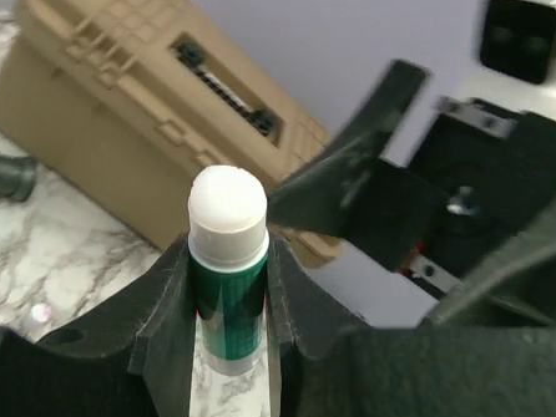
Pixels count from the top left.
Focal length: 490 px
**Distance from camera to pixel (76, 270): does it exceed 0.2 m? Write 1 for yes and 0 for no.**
1

